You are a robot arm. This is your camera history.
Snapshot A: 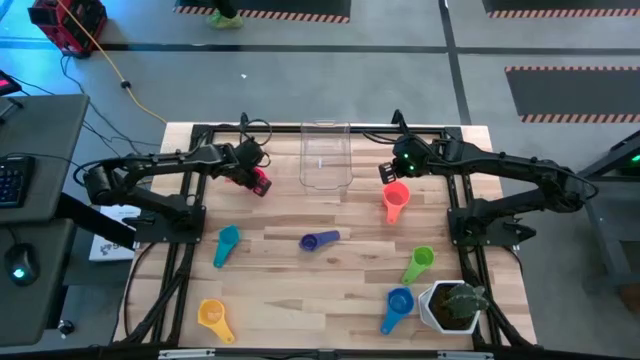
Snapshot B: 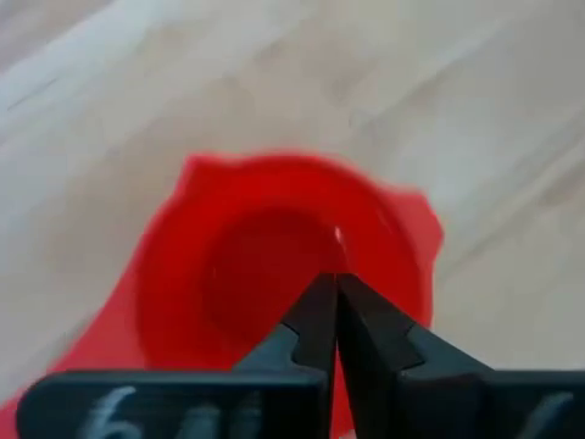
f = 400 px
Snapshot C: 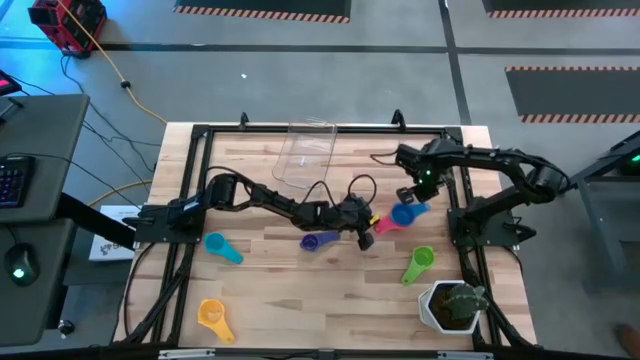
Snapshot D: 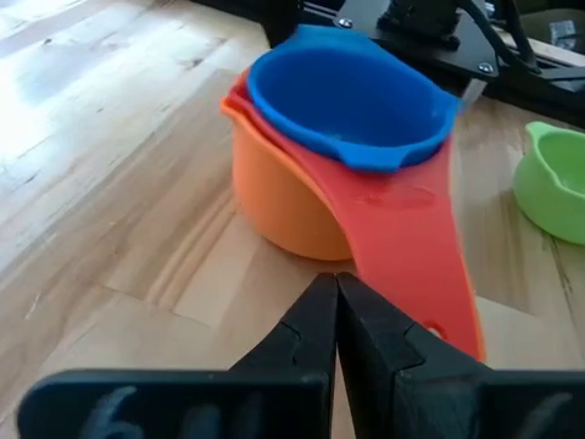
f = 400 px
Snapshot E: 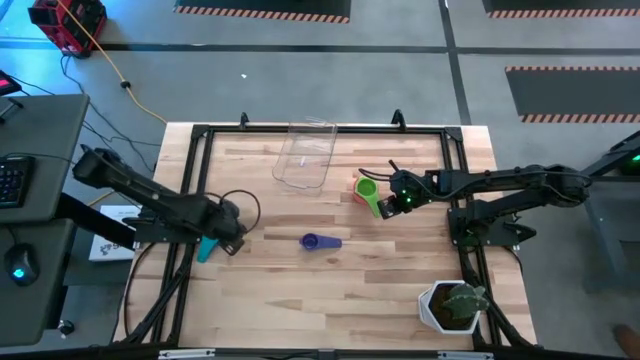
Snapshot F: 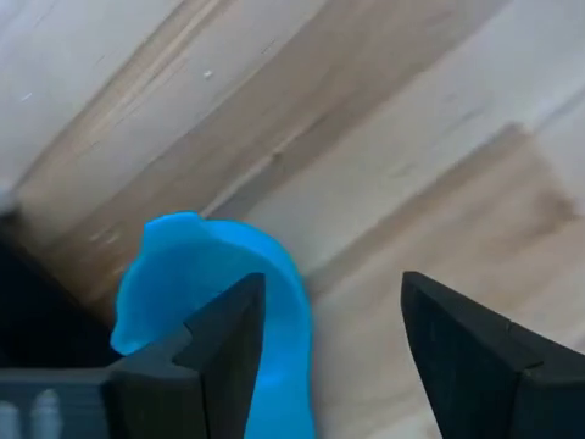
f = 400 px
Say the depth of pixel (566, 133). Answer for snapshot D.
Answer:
21.7 cm
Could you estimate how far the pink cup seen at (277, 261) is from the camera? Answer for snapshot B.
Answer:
14.5 cm
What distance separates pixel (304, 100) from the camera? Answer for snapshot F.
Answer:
13.6 cm
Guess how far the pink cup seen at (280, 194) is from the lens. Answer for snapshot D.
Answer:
14.3 cm
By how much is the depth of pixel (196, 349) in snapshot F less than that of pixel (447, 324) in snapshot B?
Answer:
9.3 cm
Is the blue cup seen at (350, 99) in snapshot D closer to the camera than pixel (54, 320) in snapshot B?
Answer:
no
